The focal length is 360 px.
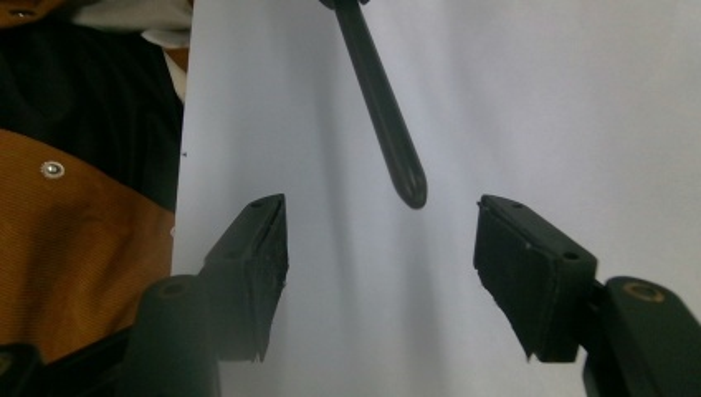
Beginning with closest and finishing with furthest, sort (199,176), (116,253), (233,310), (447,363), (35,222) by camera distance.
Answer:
(233,310)
(447,363)
(199,176)
(35,222)
(116,253)

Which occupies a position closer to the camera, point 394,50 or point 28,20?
point 394,50

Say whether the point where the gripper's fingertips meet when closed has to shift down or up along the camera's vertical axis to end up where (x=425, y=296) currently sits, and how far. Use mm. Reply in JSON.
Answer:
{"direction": "down", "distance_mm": 36}

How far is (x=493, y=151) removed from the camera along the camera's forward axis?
161 millimetres

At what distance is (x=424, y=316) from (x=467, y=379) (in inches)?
1.17

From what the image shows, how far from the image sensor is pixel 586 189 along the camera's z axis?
0.154 meters

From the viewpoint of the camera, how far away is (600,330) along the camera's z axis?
63mm

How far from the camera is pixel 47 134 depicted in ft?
0.684

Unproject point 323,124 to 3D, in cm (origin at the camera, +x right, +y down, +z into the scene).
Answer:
(-1.3, -3.5, 17.1)

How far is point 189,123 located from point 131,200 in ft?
0.303

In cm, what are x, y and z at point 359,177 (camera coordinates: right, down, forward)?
(0.4, -0.9, 16.5)

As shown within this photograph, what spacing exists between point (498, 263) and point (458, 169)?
79 millimetres

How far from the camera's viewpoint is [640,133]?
0.510 ft

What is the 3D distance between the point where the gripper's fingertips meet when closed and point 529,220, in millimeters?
44

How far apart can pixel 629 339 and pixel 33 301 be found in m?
0.264

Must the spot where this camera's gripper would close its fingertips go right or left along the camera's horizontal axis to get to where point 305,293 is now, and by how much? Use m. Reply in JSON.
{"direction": "left", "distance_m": 0.029}

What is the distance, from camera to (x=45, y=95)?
224 mm

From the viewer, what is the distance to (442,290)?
15.3 centimetres

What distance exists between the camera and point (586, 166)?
15.6 cm

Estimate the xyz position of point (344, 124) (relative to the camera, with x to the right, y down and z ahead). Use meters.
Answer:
(-0.002, -0.034, 0.170)

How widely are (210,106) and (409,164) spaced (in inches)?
5.22

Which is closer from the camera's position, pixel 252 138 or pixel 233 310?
pixel 233 310

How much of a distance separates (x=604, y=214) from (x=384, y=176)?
0.095 m

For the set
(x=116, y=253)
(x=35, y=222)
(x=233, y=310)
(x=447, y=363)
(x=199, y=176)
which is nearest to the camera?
(x=233, y=310)

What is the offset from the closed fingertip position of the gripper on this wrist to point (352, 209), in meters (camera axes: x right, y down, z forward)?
(-0.007, -0.001, 0.051)

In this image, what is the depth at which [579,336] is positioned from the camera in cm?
7.0
